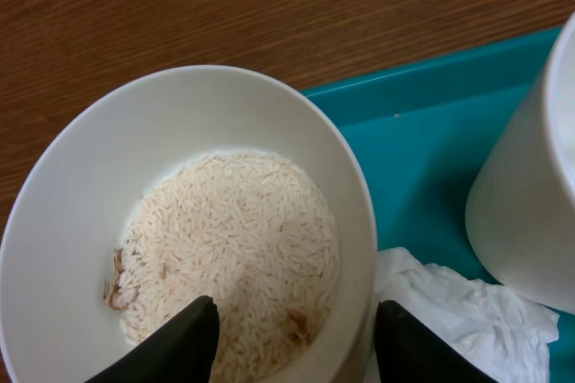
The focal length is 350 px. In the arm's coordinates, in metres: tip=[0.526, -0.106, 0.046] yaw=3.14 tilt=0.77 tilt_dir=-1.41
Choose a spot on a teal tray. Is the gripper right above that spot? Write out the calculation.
Teal tray: at (421, 113)
Spot straight below the gripper: (305, 311)
Gap right in the picture ~ 0.049 m
Gap up in the picture ~ 0.084 m
Picture right, in the arm's axes = (cos(yaw), sin(yaw)) = (cos(3.14), sin(3.14)) = (-1.000, 0.002)
Picture up, in the arm's axes = (-sin(yaw), cos(yaw)) = (-0.002, -1.000)
Move = gap right * picture right + gap up * picture up = 0.049 * (-1.000, 0.002) + 0.084 * (-0.002, -1.000) = (-0.049, -0.084) m
Goal = tip + move = (0.526, -0.106) + (-0.049, -0.084) = (0.477, -0.190) m
Length of the move = sqrt((-0.049)**2 + (-0.084)**2) = 0.097 m
Lined up (within 0.02 m)? 0.097 >= 0.02, so no
